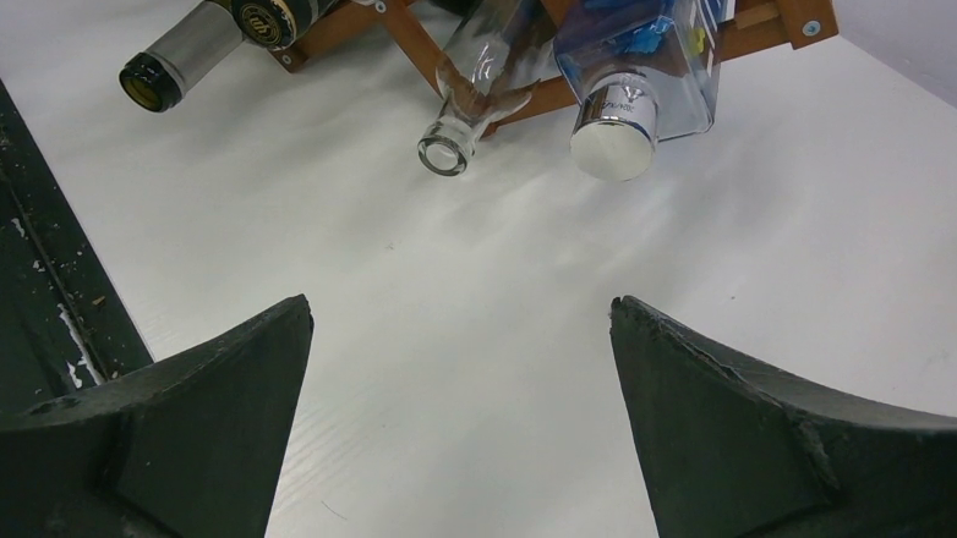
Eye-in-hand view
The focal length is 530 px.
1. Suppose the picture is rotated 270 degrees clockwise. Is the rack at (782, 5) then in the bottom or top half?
top
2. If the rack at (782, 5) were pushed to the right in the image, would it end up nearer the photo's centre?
no
